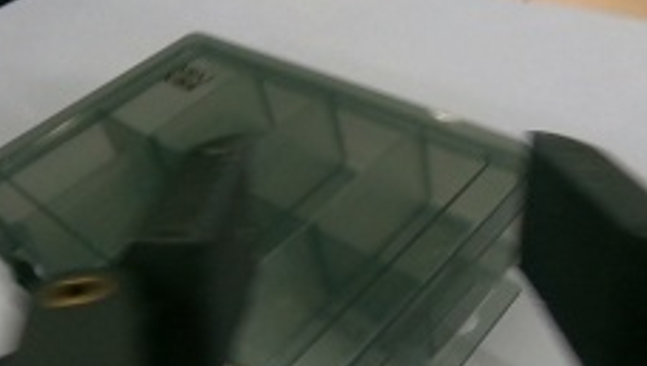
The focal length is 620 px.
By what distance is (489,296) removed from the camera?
0.181m

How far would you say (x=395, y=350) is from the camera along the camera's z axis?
17.1cm

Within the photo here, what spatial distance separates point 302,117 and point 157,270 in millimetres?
185

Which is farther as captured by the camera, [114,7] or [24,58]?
[114,7]

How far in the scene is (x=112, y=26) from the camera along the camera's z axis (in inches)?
18.25

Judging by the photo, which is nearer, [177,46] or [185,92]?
[185,92]

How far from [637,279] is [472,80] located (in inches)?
10.47

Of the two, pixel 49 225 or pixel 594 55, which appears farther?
pixel 594 55

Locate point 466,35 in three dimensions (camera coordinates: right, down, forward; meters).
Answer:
(0.084, -0.087, 0.362)

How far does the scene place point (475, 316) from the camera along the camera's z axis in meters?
0.177

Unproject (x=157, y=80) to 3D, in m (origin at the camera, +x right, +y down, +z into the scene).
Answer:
(-0.078, -0.048, 0.295)

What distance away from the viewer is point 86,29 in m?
0.466

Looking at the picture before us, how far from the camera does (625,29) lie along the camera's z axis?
1.096 feet

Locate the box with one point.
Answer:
[268, 239]

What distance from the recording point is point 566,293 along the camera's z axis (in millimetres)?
86

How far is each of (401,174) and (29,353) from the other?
0.544 feet

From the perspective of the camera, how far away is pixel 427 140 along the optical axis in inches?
8.96

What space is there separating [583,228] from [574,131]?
21.8 centimetres
